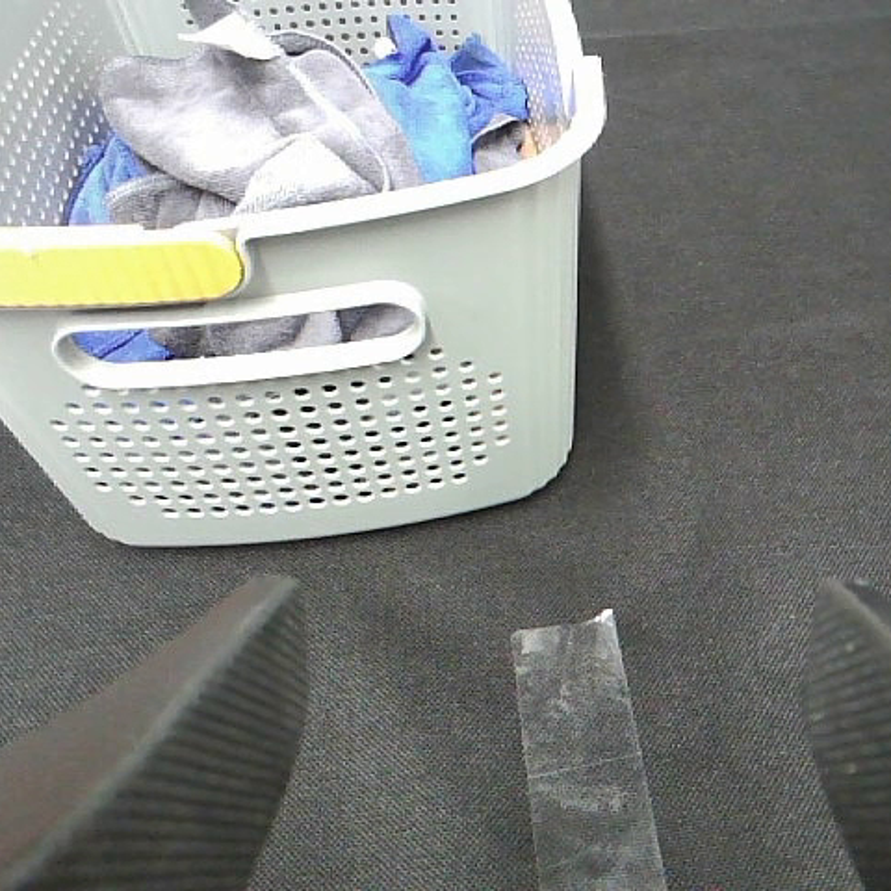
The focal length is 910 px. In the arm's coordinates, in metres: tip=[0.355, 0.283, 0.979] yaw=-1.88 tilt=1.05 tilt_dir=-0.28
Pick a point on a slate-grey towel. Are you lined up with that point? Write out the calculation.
Slate-grey towel: at (231, 121)
Going straight down, the gripper lands: below the image
Gap right in the image: about -0.162 m
Gap up in the image: about 0.333 m
Image right, in the arm's axes = (cos(yaw), sin(yaw)) = (cos(-1.88), sin(-1.88)) = (-0.304, -0.953)
Image up, in the arm's axes = (-sin(yaw), cos(yaw)) = (0.953, -0.304)
Move = gap right * image right + gap up * image up = -0.162 * (-0.304, -0.953) + 0.333 * (0.953, -0.304) = (0.367, 0.053) m
Target = tip + move = (0.355, 0.283) + (0.367, 0.053) = (0.722, 0.336) m
Length of the move = sqrt(0.367^2 + 0.053^2) = 0.371 m
Lined up (within 0.02 m)? 0.371 >= 0.02, so no
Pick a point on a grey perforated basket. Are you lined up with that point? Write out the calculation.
Grey perforated basket: at (323, 437)
Going straight down, the gripper lands: below the image
Gap right in the image: about -0.097 m
Gap up in the image: about 0.166 m
Image right, in the arm's axes = (cos(yaw), sin(yaw)) = (cos(-1.88), sin(-1.88)) = (-0.304, -0.953)
Image up, in the arm's axes = (-sin(yaw), cos(yaw)) = (0.953, -0.304)
Move = gap right * image right + gap up * image up = -0.097 * (-0.304, -0.953) + 0.166 * (0.953, -0.304) = (0.188, 0.042) m
Target = tip + move = (0.355, 0.283) + (0.188, 0.042) = (0.543, 0.325) m
Length of the move = sqrt(0.188^2 + 0.042^2) = 0.193 m
Lined up (within 0.02 m)? 0.193 >= 0.02, so no
